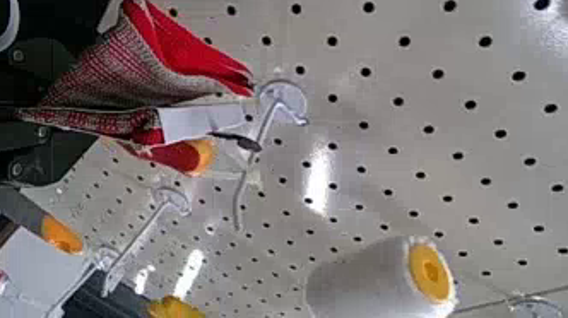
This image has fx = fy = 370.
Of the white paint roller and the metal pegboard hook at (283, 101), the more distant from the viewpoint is the metal pegboard hook.
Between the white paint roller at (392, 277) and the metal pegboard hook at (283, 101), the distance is thirteen centimetres.
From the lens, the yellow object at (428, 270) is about nineteen centimetres away.
